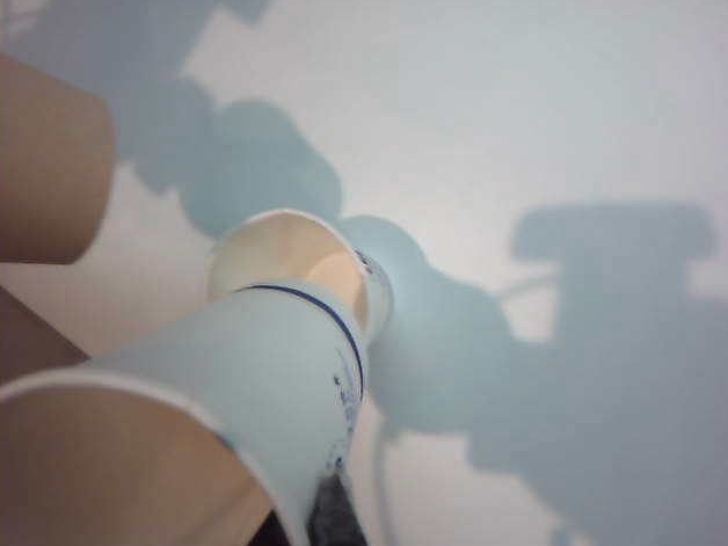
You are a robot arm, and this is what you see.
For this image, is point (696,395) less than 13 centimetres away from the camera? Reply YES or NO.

NO

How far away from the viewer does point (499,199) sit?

27.1 centimetres

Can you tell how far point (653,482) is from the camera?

24.9 centimetres

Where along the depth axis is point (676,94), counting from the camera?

25.0 centimetres

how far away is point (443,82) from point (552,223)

9.4 centimetres

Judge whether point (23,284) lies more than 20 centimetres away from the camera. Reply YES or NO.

YES

